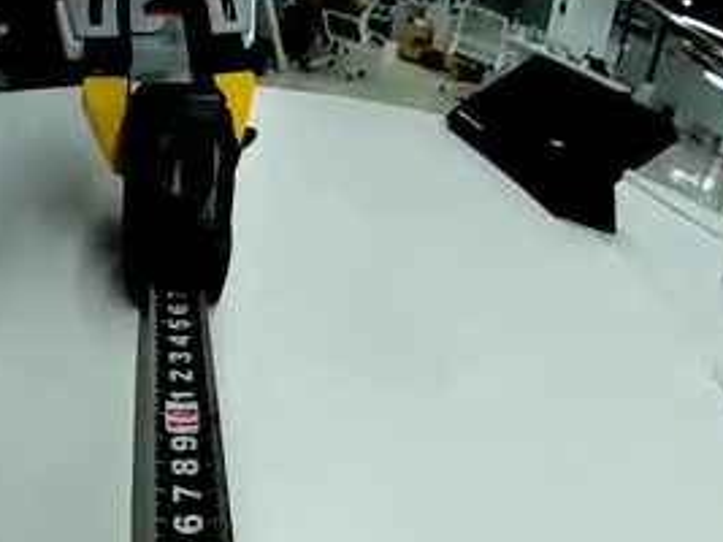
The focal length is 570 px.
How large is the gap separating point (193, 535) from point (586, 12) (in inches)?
242.75

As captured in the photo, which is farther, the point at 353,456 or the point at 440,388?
the point at 440,388

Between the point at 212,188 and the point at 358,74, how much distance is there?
4.36 meters

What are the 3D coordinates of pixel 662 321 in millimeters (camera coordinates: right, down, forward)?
(217, 19, 372)

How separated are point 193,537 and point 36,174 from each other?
302 millimetres

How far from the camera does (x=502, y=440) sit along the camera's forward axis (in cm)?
21.8

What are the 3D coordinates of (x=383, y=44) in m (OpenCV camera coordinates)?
(0.305, -2.082, 5.010)

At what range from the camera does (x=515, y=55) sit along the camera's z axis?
4.63 m

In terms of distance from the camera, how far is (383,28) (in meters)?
4.97

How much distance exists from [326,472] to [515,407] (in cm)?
9.9

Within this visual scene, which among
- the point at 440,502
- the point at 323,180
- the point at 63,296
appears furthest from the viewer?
the point at 323,180

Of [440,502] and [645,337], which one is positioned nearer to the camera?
[440,502]

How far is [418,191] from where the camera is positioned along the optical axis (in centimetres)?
42.7

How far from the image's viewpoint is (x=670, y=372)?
31.5 cm

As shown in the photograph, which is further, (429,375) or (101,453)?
(429,375)

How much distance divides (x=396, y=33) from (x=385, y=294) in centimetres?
517.1

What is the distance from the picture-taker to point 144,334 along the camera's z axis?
0.21 meters

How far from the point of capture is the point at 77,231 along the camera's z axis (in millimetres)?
280

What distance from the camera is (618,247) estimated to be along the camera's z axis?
1.535ft

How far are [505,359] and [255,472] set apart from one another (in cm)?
14.2

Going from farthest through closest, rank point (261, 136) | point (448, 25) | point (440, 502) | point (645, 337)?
point (448, 25), point (261, 136), point (645, 337), point (440, 502)

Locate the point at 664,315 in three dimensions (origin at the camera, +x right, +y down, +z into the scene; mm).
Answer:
(226, 16, 384)

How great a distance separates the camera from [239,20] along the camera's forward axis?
280 mm
